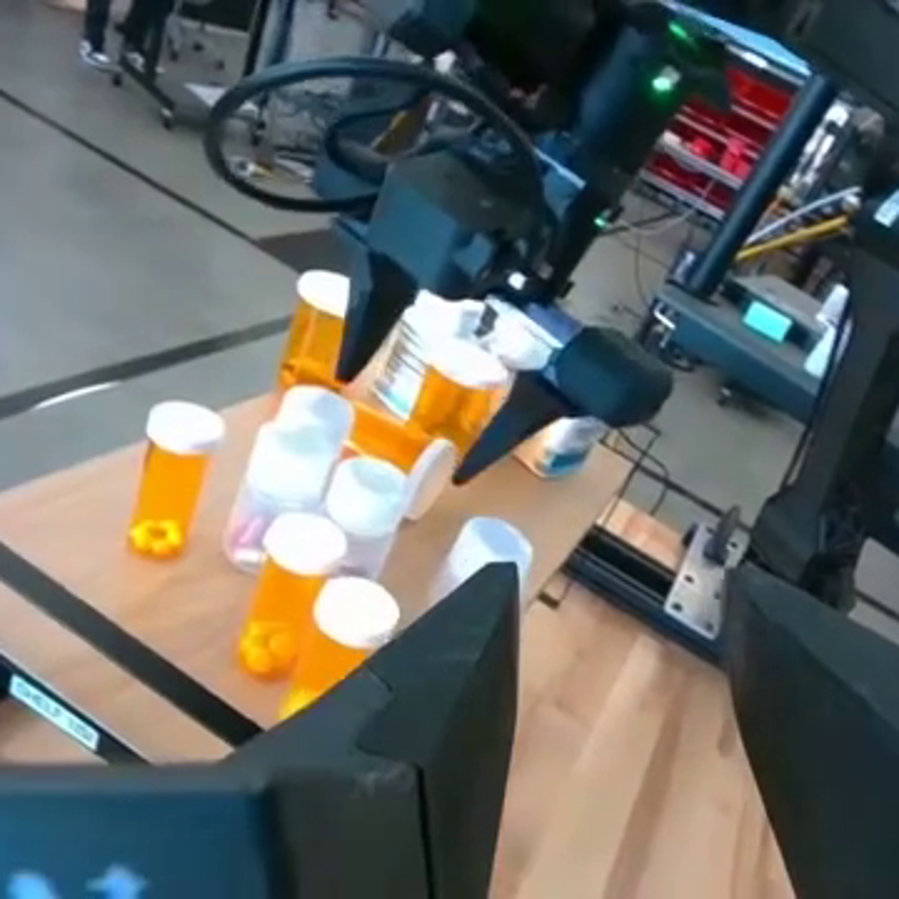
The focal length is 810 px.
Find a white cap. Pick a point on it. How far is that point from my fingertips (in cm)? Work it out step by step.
Where the fingertips would meet: at (626, 598), depth ~ 11.0 cm
White cap: at (186, 428), depth ~ 31.1 cm
Ahead = object depth - fingertip depth = 31.1 - 11.0 = 20.1 cm
Right of the fingertips ~ -15.1 cm
Down from the fingertips ~ -3.0 cm
Distance = sqrt(ahead**2 + right**2 + down**2) = sqrt(20.1**2 + (-15.1)**2 + (-3.0)**2) = 25.3 cm
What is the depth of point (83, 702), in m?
0.262
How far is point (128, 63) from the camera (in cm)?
392.1
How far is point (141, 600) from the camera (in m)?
0.307
